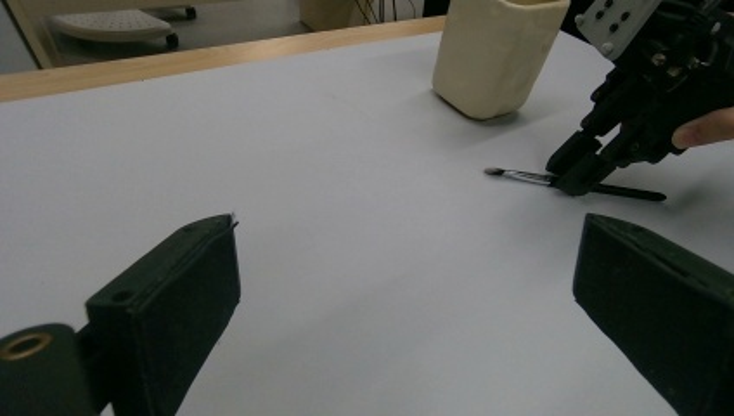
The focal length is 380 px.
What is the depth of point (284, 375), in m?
0.18
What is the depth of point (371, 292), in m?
0.22
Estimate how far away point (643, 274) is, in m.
0.07
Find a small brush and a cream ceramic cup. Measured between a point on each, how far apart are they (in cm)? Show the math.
Small brush: at (534, 177), depth ≈ 31.2 cm
Cream ceramic cup: at (501, 32), depth ≈ 30.5 cm
Offset in the image plane ≈ 12.2 cm
Depth offset = 31.2 − 30.5 = 0.7 cm
Total distance = √(offset in the image plane² + depth offset²) = √(12.2² + 0.7²) = 12.2 cm
